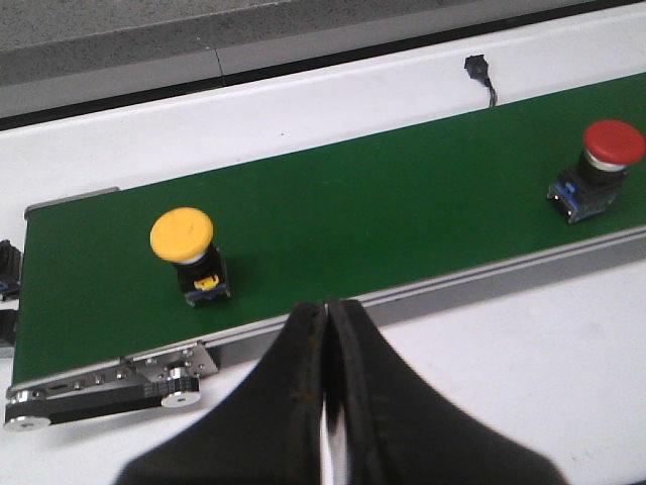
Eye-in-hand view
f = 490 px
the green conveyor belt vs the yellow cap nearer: yellow cap
